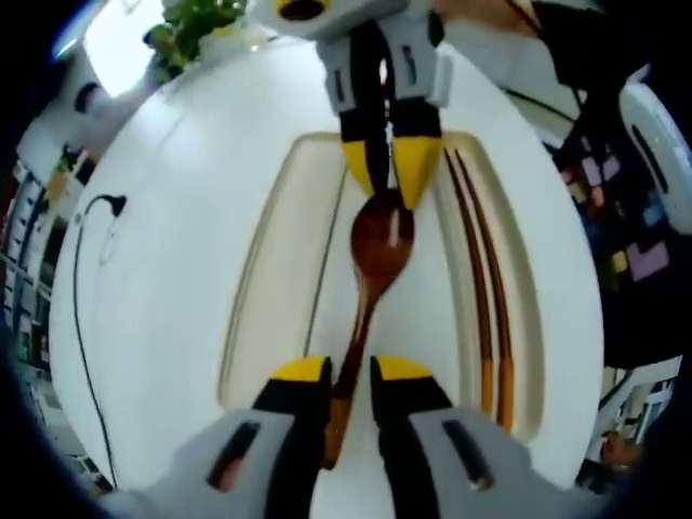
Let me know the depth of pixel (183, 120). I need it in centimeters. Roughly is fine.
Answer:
26 cm
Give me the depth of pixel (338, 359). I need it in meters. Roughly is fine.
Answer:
0.12 m
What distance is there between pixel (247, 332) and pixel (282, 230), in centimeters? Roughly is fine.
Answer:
7 cm
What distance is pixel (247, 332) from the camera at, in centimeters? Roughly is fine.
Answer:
13 cm
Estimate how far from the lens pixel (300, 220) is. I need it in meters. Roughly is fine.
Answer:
0.16 m
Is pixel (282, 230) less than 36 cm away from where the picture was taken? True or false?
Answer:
true
